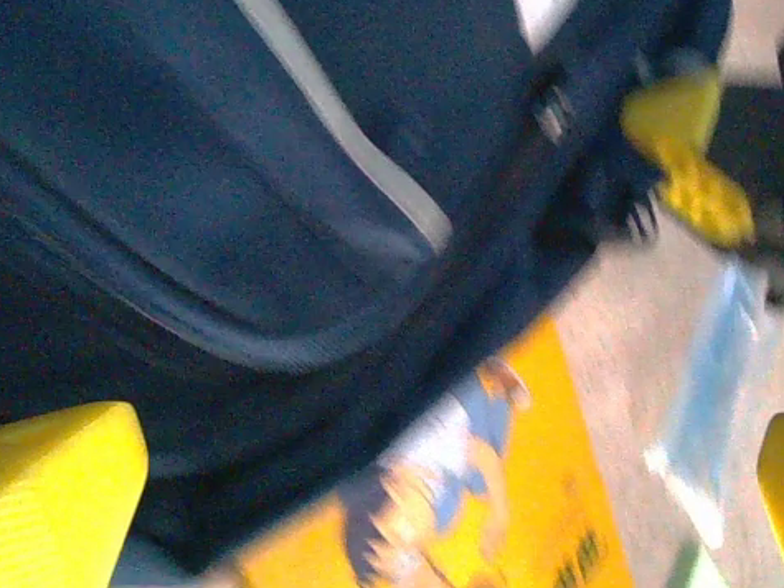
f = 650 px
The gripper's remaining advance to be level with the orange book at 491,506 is 9 centimeters.
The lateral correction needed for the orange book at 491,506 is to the right.
